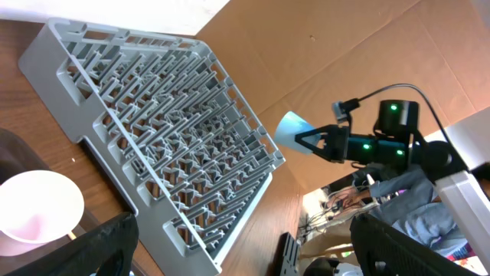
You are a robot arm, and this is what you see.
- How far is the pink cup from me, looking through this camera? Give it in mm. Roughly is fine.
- I'd say 281 mm.
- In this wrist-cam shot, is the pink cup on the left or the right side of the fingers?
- Pretty sure it's left.
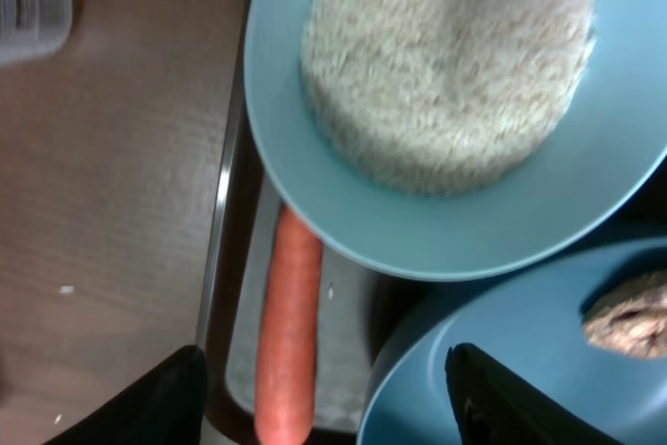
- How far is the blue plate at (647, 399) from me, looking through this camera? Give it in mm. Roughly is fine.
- I'd say 221 mm.
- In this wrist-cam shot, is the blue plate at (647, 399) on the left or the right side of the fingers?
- Pretty sure it's right.
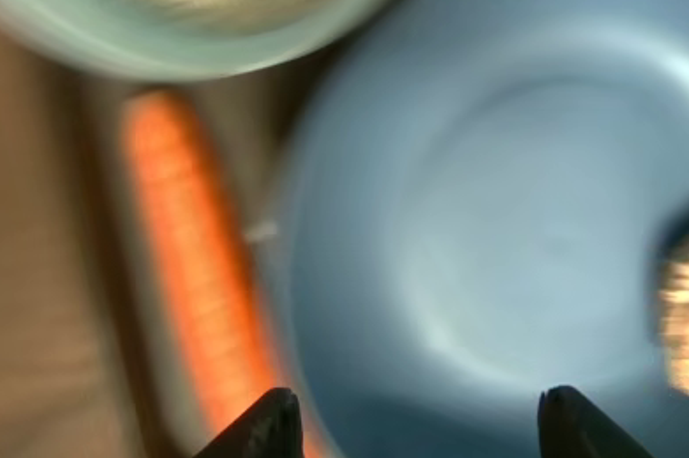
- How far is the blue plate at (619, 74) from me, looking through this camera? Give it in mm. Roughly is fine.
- I'd say 201 mm.
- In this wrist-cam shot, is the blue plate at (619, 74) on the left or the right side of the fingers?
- Pretty sure it's right.
